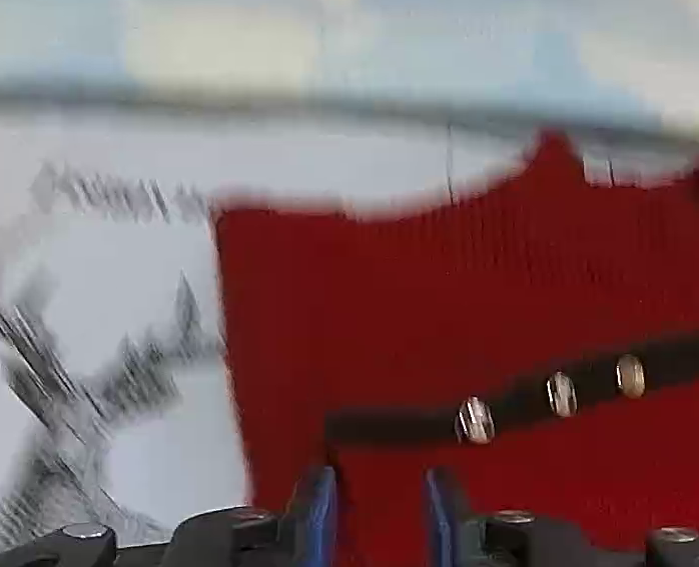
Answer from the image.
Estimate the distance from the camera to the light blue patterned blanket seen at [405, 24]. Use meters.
Roughly 0.48 m.
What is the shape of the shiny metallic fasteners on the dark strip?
Round or oval
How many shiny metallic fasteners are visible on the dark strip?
There are three shiny metallic fasteners visible on the dark strip.
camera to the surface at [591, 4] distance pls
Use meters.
Roughly 0.52 m.
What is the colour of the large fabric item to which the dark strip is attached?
The large fabric item is red.
